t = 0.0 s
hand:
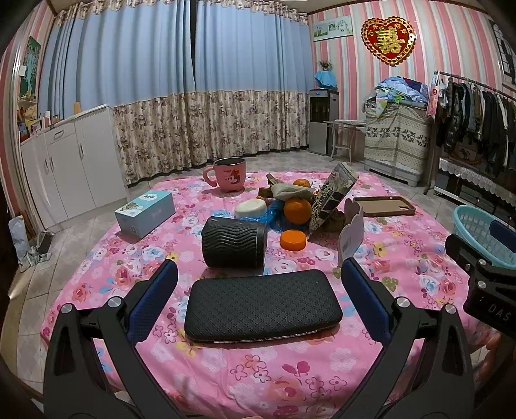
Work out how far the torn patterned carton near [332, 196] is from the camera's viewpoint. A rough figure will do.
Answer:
270 mm
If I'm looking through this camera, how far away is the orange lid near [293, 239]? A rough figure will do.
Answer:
283 mm
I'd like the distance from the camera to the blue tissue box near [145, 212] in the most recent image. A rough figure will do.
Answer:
314 mm
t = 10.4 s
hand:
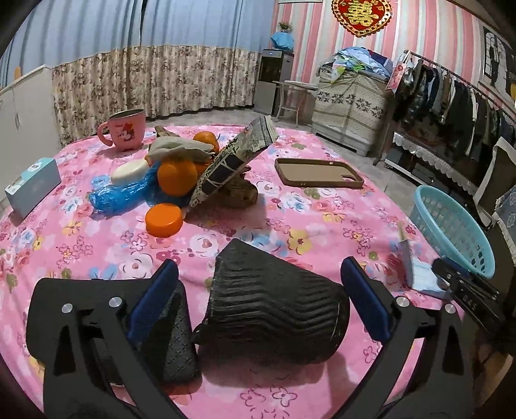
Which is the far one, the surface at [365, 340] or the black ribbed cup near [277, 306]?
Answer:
The surface at [365, 340]
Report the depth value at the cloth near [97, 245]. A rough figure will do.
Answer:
145 mm
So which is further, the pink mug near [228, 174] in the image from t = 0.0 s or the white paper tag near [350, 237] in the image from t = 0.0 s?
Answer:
The pink mug
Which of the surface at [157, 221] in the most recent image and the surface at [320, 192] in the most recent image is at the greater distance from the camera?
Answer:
The surface at [320, 192] in the most recent image
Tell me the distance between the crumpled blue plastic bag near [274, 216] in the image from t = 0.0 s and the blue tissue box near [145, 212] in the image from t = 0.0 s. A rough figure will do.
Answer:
229 mm
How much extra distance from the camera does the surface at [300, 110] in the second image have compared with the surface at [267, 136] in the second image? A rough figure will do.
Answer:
2296 mm
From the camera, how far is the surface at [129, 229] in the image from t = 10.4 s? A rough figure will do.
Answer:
171 mm
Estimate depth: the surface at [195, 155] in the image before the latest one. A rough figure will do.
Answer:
2313 mm
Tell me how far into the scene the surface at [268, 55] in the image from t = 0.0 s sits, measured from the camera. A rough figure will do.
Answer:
2251 mm
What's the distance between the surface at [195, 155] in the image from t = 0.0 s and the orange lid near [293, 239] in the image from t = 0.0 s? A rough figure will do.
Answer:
2286 mm
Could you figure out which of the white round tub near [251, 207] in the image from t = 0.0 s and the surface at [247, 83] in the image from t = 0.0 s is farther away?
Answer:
The surface at [247, 83] in the image from t = 0.0 s
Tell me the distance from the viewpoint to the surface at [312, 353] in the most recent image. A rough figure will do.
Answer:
77 mm
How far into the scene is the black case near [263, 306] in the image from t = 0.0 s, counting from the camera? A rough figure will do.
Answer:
174 mm
